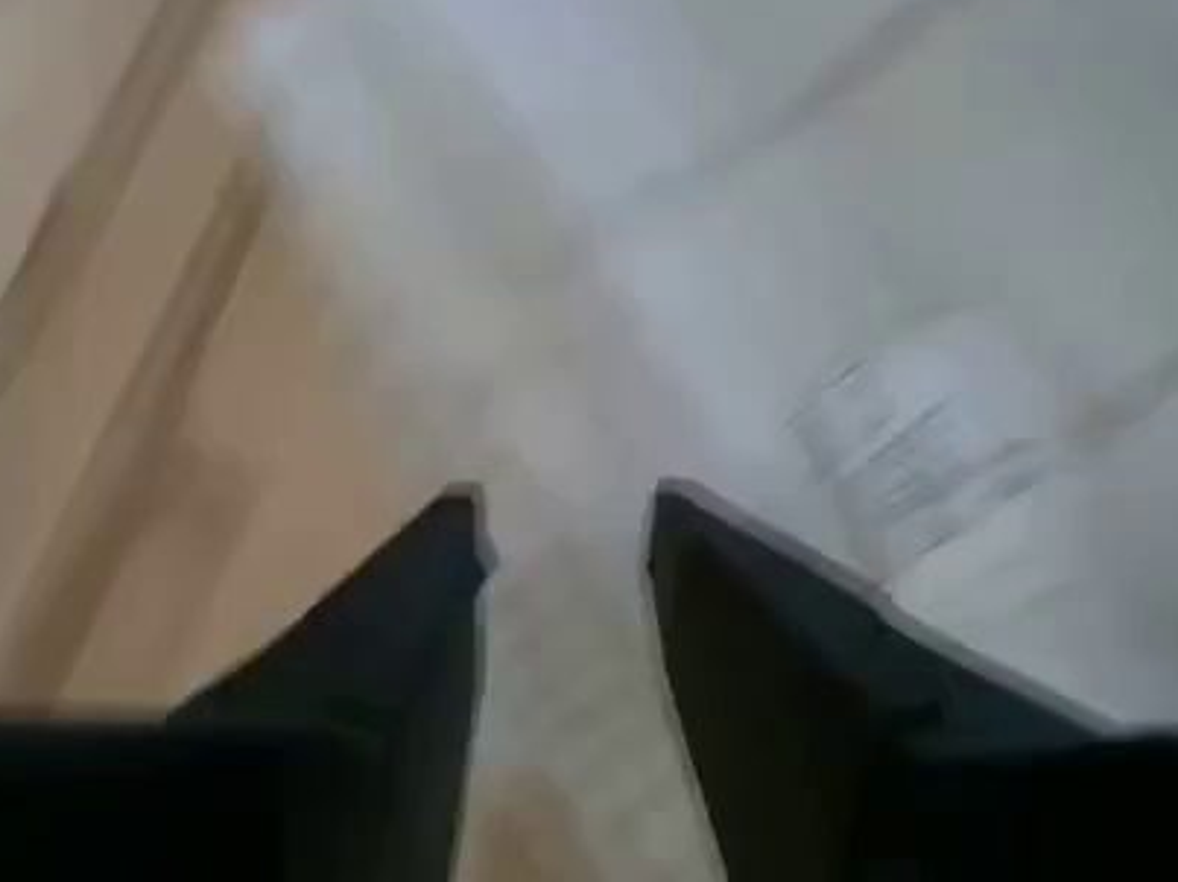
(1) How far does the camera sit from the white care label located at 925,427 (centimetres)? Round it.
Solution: 19 centimetres from the camera.
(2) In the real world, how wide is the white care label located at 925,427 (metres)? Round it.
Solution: Around 0.05 metres across.
